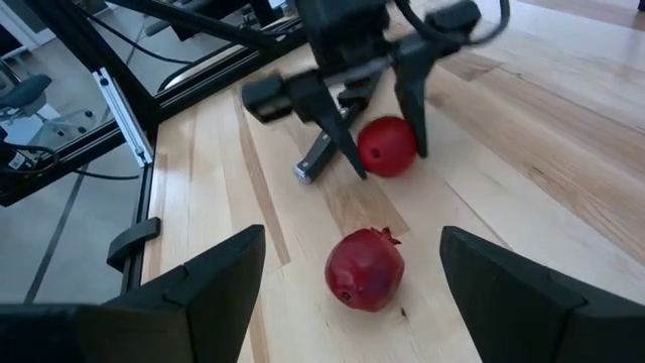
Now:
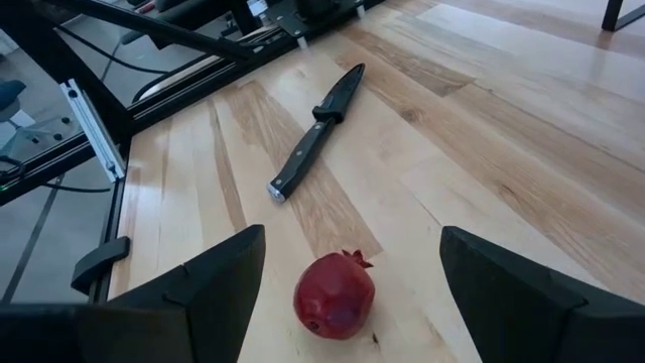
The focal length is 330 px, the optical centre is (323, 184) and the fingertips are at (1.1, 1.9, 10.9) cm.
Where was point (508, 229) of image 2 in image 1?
[537, 208]
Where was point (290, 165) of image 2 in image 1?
[316, 149]
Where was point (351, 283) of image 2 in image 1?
[381, 257]
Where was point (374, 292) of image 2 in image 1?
[404, 267]
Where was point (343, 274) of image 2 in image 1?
[373, 249]
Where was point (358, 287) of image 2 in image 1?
[388, 261]
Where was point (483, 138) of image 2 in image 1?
[511, 121]
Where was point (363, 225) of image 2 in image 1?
[389, 205]
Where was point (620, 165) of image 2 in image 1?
out of view
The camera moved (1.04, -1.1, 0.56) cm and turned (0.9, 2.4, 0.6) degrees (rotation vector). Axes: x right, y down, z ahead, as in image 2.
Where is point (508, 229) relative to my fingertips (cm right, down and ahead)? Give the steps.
In image 1: (537, 208)
Lens distortion: small
With the camera's turn undone = (537, 208) rotated by (-0.9, -2.4, -0.6) degrees = (518, 210)
Shift in y = 210 - 229 = -19 px
Pixels from centre = 210 - 184 = 26 px
Depth = (focal length · move down - pixels from centre · move ahead) / shift = (330 · (-1.1) - 26 · 0.56) / (-19) = (-363 - 14.56) / (-19) = -377.56 / (-19) = 19.9 cm
Right of the camera ≈ 11.3 cm
Down from the camera ≈ 2.8 cm
From the fingertips = (right, down, depth) - fingertips = (11.3, 2.8, 19.9) - (1.1, 1.9, 10.9) = (10.2, 0.9, 9.0) cm
Would closing now pinch that exact spot? no
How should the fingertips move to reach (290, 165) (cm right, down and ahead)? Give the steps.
In image 1: (316, 149)
Lens distortion: small
With the camera's turn undone = (316, 149) rotated by (-0.9, -2.4, -0.6) degrees = (302, 154)
Shift in x = 302 - 290 = 12 px
Pixels from centre = 302 - 323 = -21 px
Depth = (focal length · move right - pixels from centre · move ahead) / shift = (330 · 1.04 - (-21) · 0.56) / 12 = (343.2 - (-11.76)) / 12 = 354.96 / 12 = 29.6 cm
Right of the camera = (x - centre x) · depth / focal length = (290 - 323) · 29.6 / 330 = -3.0 cm
Down from the camera = (y - centre y) · depth / focal length = (165 - 184) · 29.6 / 330 = -1.7 cm
From the fingertips = (right, down, depth) - fingertips = (-3.0, -1.7, 29.6) - (1.1, 1.9, 10.9) = (-4.1, -3.6, 18.7) cm
Would closing now pinch that exact spot? no
